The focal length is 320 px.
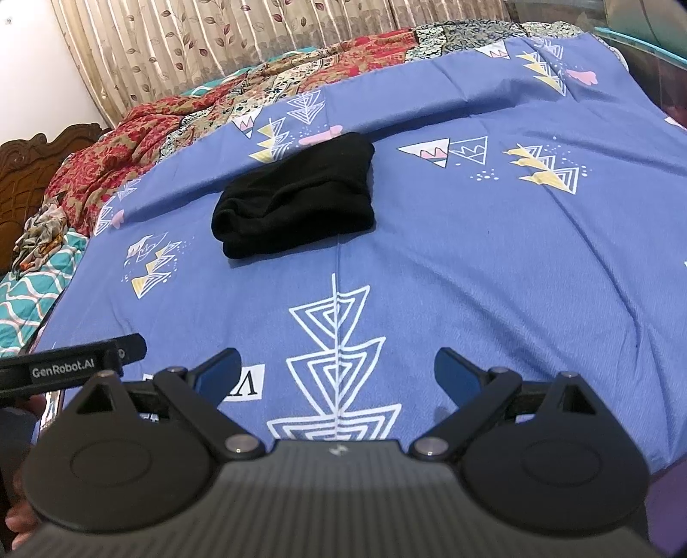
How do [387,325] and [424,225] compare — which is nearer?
[387,325]

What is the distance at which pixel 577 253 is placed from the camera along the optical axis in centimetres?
22.5

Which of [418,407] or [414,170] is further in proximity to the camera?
[414,170]

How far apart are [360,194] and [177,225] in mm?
405

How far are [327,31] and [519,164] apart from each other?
3.687 ft

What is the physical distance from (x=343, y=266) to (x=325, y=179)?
4.05 inches

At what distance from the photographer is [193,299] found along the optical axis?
0.372 meters

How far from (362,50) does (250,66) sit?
2.039 feet

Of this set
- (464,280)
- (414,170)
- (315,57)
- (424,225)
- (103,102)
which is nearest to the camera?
(464,280)

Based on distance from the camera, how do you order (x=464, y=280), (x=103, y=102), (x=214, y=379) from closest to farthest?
(x=214, y=379) → (x=464, y=280) → (x=103, y=102)

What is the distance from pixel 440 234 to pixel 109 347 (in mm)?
292

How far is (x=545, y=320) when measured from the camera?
199mm

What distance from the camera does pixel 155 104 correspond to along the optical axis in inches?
38.84

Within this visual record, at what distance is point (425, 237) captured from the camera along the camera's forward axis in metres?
0.309

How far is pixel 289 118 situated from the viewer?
1.908ft

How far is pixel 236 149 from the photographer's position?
0.604m

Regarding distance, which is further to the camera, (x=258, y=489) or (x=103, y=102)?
(x=103, y=102)

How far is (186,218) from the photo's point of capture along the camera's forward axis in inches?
22.52

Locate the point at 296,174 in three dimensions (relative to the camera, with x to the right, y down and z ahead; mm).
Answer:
(-55, -132, 394)

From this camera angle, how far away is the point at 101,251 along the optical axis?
643mm

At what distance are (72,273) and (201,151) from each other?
0.490 m

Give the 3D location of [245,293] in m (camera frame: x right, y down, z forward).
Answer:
(-0.105, 0.018, 0.350)

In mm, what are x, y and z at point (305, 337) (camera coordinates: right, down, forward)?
(-29, 52, 275)
